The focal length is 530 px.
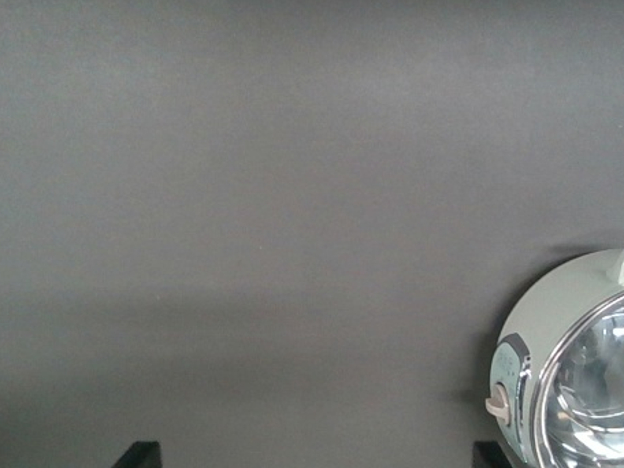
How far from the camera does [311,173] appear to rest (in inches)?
21.57

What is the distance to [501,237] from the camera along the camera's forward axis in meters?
0.545

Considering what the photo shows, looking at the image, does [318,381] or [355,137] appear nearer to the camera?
[355,137]

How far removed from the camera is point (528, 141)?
529 millimetres

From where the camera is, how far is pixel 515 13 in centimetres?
51.3

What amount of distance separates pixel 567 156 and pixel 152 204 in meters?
0.428

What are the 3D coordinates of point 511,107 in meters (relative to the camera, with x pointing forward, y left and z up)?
(0.525, -0.198, 0.126)

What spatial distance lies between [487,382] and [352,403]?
0.502ft

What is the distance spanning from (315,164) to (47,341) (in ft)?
1.167

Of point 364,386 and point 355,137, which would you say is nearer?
point 355,137

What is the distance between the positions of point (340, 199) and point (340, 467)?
30.9 centimetres

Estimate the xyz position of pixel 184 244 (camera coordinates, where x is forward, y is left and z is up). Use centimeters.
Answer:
(56.7, 13.4, -1.2)

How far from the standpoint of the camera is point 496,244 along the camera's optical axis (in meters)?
0.546

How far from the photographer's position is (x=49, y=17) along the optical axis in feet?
1.782

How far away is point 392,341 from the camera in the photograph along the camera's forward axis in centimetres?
56.9

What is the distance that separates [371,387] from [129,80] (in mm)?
409

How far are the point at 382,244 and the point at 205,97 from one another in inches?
9.10

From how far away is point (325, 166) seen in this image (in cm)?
54.6

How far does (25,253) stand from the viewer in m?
0.580

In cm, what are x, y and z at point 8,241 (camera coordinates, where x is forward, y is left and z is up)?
(57.9, 32.2, -0.9)
